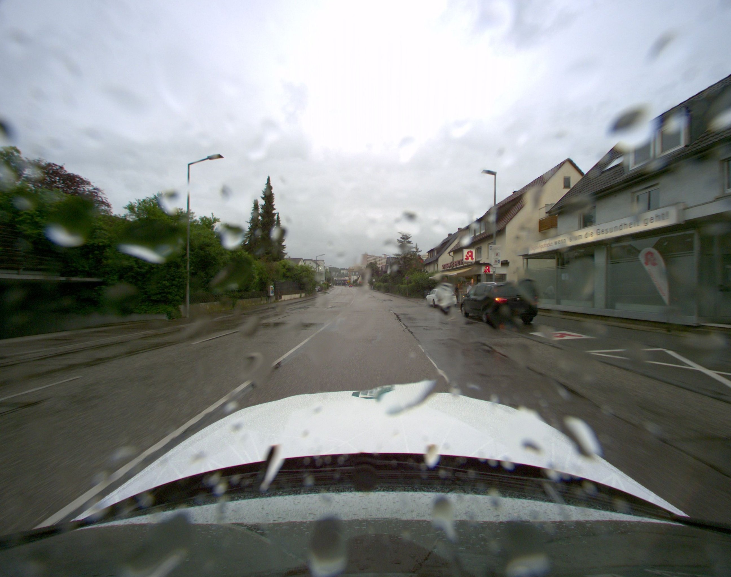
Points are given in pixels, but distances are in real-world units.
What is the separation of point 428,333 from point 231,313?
42.2 ft

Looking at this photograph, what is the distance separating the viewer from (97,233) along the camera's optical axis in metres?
13.4

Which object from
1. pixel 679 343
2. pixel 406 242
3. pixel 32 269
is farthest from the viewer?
pixel 406 242

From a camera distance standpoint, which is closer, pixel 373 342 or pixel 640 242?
pixel 373 342

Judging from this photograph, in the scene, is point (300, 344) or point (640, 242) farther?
point (640, 242)

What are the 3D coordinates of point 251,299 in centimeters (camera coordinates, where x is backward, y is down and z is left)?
(-2412, 105, 1050)

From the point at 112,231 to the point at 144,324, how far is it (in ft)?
22.1

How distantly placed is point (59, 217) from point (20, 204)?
128 cm

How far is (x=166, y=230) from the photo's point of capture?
15392 millimetres

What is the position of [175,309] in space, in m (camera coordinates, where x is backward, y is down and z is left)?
(-14.58, 1.19, 10.38)

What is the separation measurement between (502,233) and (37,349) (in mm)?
26166

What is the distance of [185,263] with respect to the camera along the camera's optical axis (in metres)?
14.8

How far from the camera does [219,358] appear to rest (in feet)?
19.9

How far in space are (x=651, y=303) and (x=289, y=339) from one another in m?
12.0

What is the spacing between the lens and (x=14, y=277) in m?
10.5

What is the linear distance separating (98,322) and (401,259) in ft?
166

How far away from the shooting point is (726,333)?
22.9ft

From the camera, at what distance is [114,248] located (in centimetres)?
1489

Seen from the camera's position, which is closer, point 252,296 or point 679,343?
point 679,343

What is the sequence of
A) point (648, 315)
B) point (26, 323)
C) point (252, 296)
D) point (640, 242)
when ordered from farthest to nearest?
point (252, 296) > point (26, 323) > point (640, 242) > point (648, 315)

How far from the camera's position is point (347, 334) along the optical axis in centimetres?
909

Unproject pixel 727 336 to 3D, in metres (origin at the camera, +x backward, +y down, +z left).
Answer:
(-6.98, 1.25, -9.11)

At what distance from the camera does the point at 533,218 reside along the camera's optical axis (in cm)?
2250
